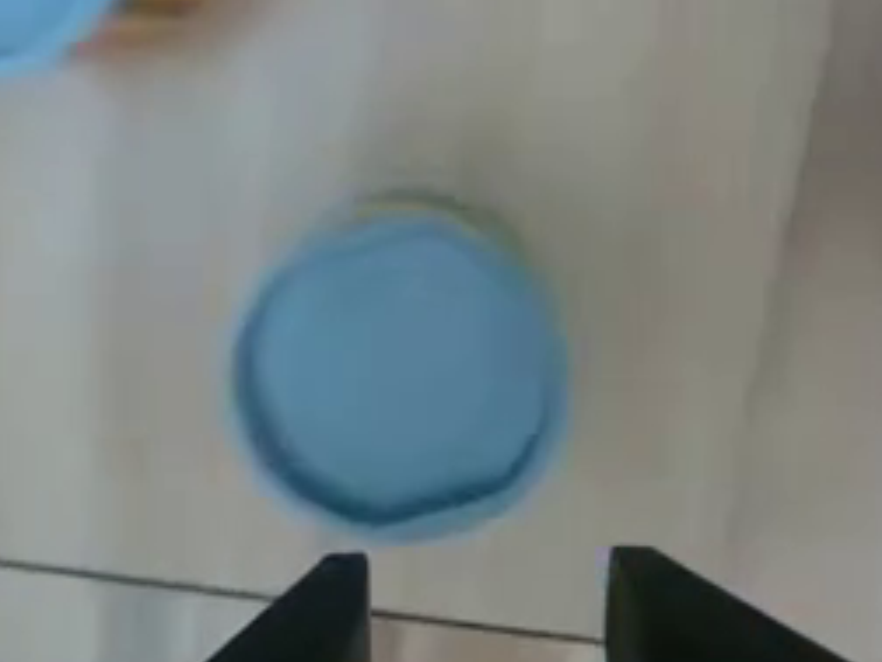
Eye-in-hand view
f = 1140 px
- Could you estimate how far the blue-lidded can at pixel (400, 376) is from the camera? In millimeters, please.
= 222
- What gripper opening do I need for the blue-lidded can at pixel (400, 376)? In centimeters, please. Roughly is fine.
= 6
